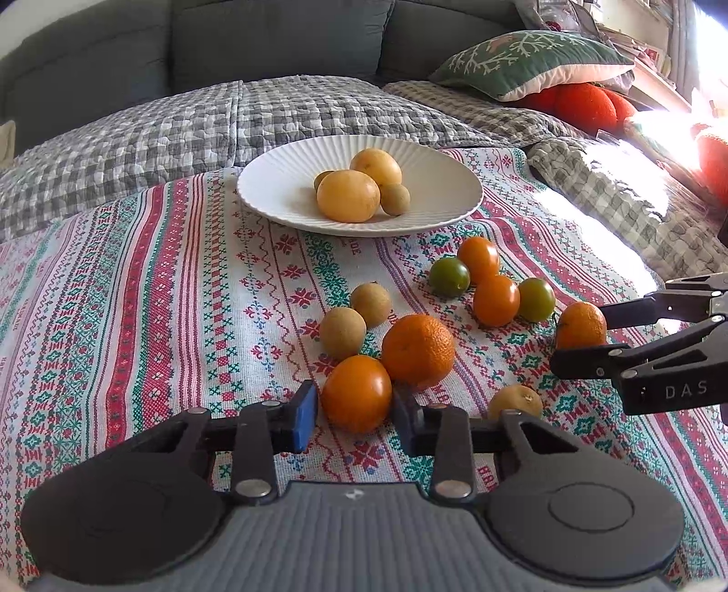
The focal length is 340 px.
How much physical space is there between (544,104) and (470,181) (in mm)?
451

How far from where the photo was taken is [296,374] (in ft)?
0.58

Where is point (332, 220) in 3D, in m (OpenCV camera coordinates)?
(-0.017, -0.072, 0.261)

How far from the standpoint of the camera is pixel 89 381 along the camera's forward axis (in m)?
0.16

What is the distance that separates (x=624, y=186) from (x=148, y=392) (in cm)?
51.4

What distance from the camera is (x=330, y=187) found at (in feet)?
0.82

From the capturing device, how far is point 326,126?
383mm

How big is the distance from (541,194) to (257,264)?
1.120 ft

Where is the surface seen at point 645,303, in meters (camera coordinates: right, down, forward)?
(0.188, -0.006, 0.158)

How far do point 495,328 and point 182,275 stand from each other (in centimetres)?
21.7

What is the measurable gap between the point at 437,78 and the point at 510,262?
0.71m

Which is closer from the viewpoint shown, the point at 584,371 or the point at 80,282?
the point at 584,371

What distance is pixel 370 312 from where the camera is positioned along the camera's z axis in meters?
0.20

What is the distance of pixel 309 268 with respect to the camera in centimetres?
24.3

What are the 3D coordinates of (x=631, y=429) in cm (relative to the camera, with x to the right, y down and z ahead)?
(16.6, 7.0, 14.3)

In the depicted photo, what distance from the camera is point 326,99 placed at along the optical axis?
426mm

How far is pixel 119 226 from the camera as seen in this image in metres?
0.28

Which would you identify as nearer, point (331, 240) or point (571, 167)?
point (331, 240)

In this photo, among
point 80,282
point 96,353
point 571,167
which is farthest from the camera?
point 571,167

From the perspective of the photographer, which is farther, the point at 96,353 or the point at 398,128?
the point at 398,128

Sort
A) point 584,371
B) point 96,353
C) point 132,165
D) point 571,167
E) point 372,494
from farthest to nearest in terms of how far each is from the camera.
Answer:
point 571,167 → point 132,165 → point 96,353 → point 584,371 → point 372,494

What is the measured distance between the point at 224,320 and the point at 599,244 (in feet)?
1.16

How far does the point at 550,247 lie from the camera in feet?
0.90
